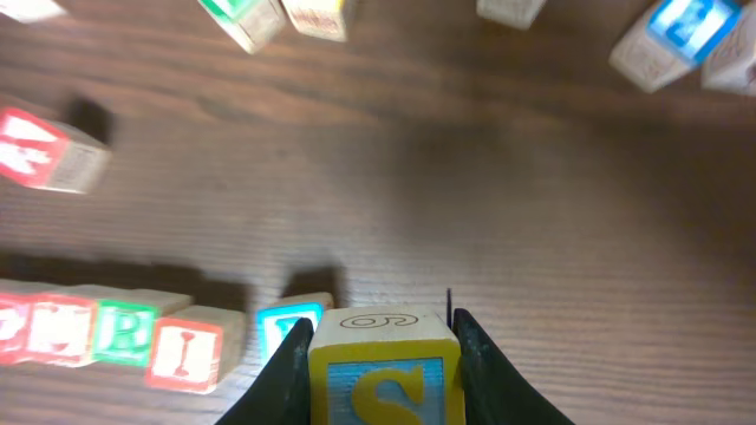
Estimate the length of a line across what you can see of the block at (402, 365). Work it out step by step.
Physical span ≈ 2.9 cm
Edge pixels: (310, 365), (458, 365)
Span in the image = 458 - 310 = 148 px
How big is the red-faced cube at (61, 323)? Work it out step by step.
Physical span ≈ 3.1 cm
Edge pixels: (57, 364), (65, 296)
Span in the image = √((65 - 57)² + (364 - 296)²) = 68 px
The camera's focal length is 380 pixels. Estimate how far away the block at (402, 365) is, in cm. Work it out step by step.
Distance from the camera = focal length × physical span / span in the image = 380 × 2.9 / 148 = 7.4 cm
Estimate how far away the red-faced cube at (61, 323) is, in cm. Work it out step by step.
Distance from the camera = focal length × physical span / span in the image = 380 × 3.1 / 68 = 17.3 cm
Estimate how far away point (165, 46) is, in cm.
21.2
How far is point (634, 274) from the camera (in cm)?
19.3
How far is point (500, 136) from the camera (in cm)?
20.0
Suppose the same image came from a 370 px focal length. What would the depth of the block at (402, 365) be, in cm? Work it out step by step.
Distance from the camera = focal length × physical span / span in the image = 370 × 2.9 / 148 = 7.2 cm
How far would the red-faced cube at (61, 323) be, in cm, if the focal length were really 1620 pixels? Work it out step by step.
Distance from the camera = focal length × physical span / span in the image = 1620 × 3.1 / 68 = 73.9 cm
